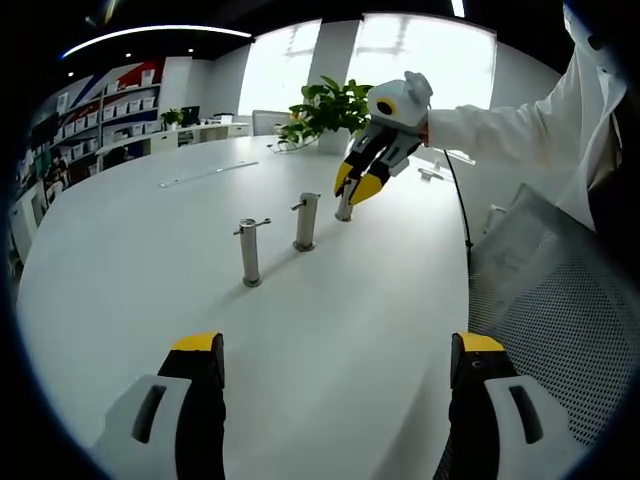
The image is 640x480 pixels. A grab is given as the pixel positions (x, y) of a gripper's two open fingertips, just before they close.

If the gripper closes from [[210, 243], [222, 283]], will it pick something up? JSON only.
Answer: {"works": false, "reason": "misses"}

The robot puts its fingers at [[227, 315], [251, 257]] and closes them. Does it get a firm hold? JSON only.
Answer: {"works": false, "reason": "finger_hits_object"}

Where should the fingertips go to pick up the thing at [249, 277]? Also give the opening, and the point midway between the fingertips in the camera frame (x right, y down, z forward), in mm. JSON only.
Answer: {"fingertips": [[235, 278], [257, 235]], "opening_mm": 62, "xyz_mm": [-74, 8, 171]}

